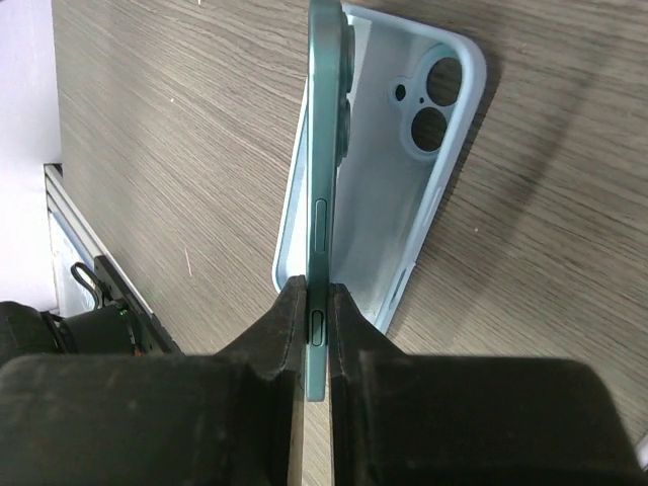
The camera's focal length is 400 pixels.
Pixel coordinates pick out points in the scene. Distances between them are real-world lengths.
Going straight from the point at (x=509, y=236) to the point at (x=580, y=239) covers 0.9 inches.
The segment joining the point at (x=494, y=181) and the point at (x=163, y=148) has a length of 10.2 inches.
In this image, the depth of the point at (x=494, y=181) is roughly 5.7 inches.
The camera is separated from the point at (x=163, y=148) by 12.3 inches.
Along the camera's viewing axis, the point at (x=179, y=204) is 12.3 inches out.
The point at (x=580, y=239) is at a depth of 5.1 inches.
